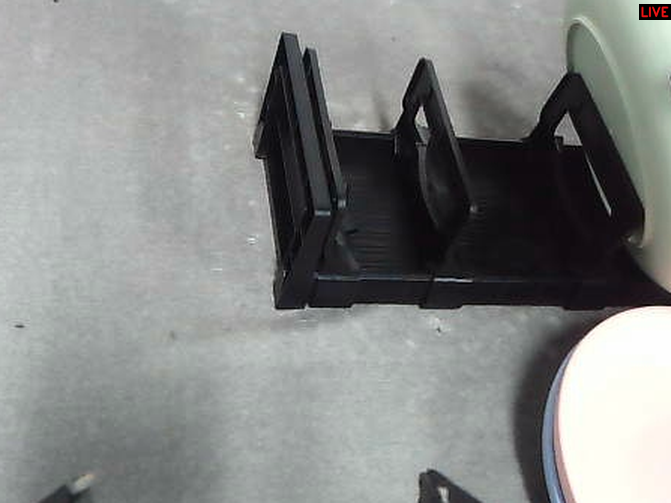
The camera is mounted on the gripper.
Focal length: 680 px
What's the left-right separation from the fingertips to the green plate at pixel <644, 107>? 6.4 inches to the right
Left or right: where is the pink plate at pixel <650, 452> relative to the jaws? Right
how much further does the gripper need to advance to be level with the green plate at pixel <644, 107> 7.9 inches
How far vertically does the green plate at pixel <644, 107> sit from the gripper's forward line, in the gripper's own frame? 2.3 inches up
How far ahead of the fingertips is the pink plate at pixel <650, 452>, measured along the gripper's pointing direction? 8.2 inches
